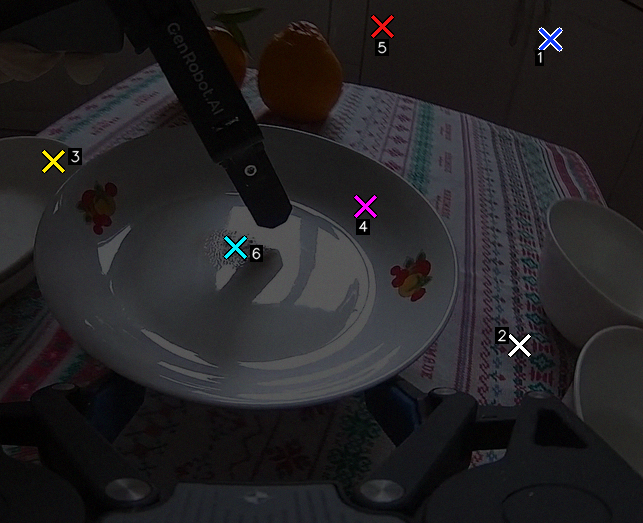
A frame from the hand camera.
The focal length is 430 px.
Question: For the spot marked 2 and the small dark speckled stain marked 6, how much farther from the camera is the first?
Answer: Roughly 1.7 inches.

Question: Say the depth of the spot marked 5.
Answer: Roughly 35.1 inches.

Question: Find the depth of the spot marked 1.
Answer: Roughly 31.7 inches.

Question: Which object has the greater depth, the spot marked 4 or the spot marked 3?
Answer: The spot marked 3.

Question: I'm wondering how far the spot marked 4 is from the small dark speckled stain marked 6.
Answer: Roughly 2.5 inches.

